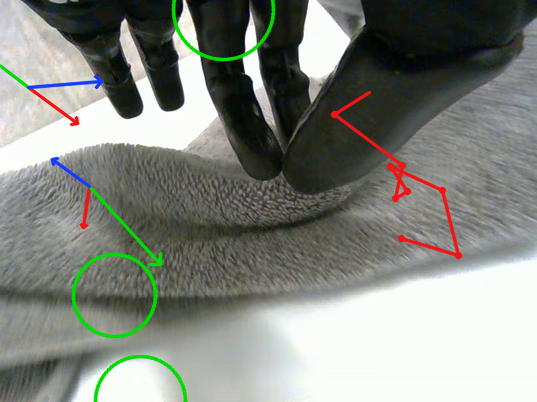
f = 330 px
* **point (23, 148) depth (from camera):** 48.7 centimetres
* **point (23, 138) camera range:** 51.9 centimetres
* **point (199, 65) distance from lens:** 60.3 centimetres
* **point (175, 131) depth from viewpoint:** 40.6 centimetres
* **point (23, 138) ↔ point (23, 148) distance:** 4.6 centimetres
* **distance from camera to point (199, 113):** 43.2 centimetres
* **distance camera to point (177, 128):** 41.3 centimetres
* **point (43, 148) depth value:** 46.6 centimetres
